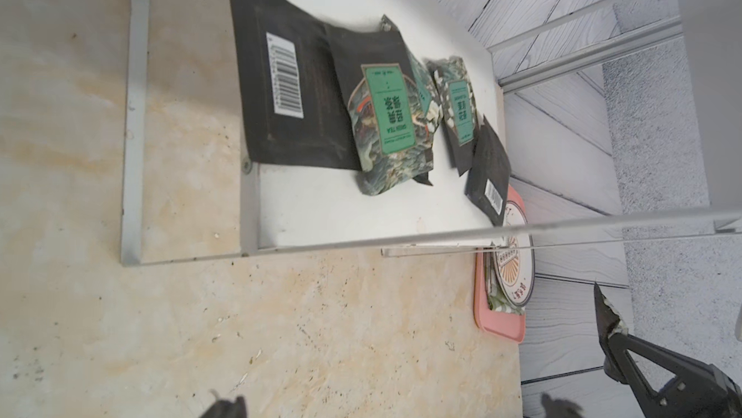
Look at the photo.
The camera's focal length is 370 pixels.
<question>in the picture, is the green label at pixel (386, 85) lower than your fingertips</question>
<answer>No.</answer>
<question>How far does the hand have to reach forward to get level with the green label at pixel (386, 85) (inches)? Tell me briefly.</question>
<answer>Roughly 6.6 in.</answer>
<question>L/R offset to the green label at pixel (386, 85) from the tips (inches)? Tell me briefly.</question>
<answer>My estimate is 0.2 in to the right.</answer>
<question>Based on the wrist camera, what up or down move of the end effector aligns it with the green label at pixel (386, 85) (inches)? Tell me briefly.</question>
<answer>Shift 1.7 in up to line up.</answer>
